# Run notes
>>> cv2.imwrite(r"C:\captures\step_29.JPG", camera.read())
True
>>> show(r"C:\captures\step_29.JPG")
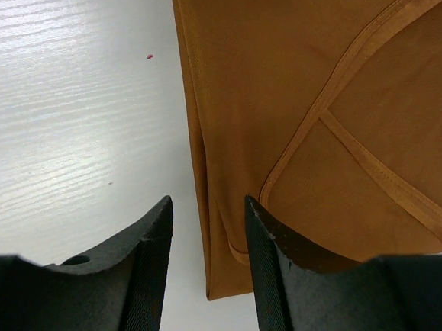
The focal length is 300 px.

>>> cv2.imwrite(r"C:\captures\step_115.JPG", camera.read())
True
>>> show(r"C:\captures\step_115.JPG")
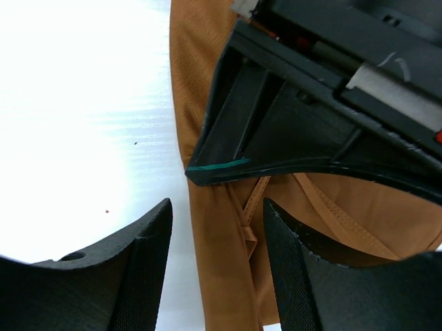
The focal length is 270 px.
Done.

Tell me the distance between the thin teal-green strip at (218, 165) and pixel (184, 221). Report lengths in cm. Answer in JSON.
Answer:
{"result_cm": 5.8}
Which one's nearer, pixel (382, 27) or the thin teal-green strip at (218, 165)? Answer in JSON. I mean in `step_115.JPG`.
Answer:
{"result": "pixel (382, 27)"}
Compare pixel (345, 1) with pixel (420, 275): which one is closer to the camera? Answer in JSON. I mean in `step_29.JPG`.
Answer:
{"result": "pixel (420, 275)"}
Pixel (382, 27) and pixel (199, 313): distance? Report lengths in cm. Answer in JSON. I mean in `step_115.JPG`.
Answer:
{"result_cm": 19.6}
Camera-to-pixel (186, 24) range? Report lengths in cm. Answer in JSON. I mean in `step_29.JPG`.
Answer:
{"result_cm": 17.3}
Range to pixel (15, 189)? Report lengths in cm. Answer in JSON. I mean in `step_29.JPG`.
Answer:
{"result_cm": 17.8}
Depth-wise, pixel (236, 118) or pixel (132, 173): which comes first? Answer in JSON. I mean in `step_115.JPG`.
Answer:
{"result": "pixel (236, 118)"}
